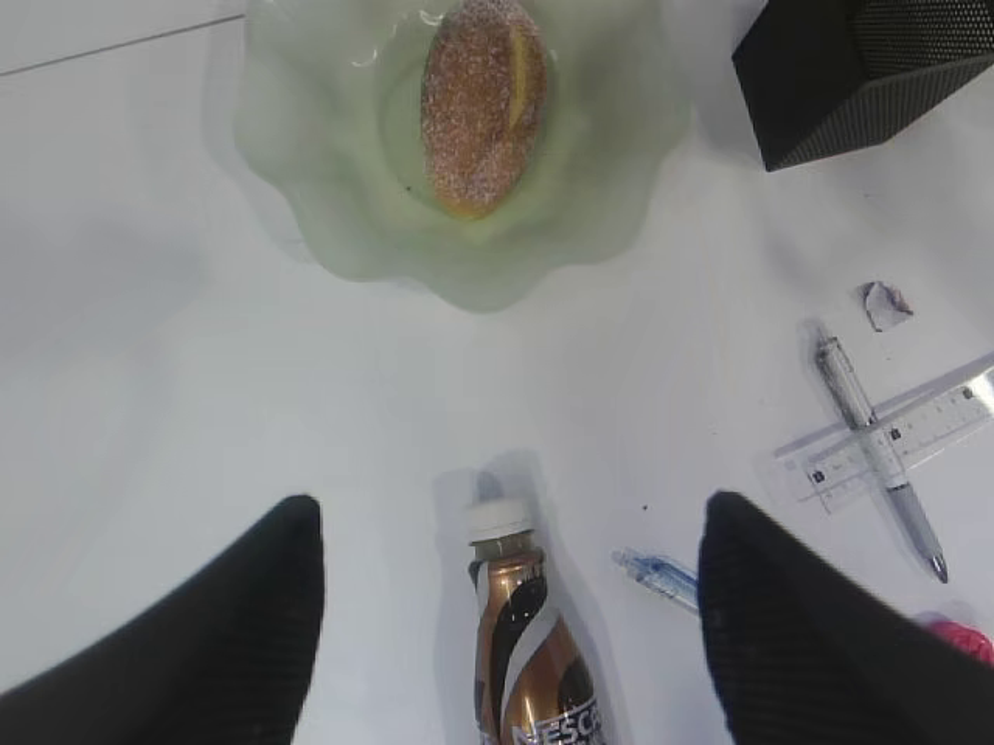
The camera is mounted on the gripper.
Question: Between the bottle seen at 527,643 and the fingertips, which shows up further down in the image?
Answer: The bottle seen at 527,643

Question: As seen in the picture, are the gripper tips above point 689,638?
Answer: Yes

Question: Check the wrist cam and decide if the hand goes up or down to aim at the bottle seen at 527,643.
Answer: Down

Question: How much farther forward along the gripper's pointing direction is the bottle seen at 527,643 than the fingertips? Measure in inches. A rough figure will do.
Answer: 7 inches

